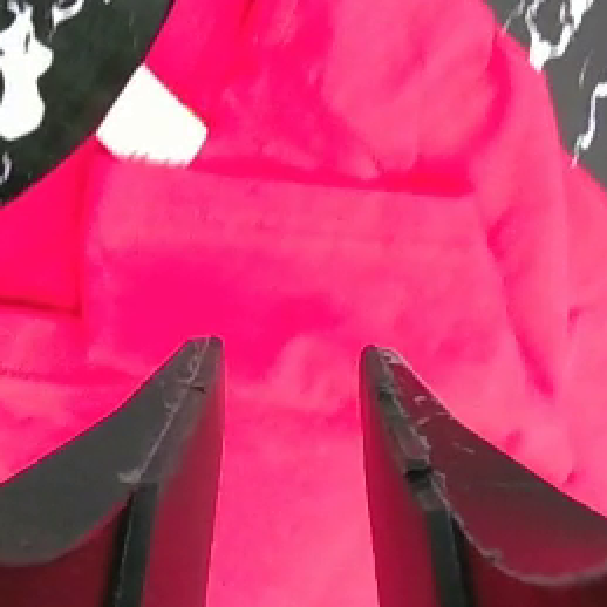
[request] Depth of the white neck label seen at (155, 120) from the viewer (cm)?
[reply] Approximately 28.8 centimetres.
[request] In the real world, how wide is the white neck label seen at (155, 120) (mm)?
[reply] 29 millimetres wide.
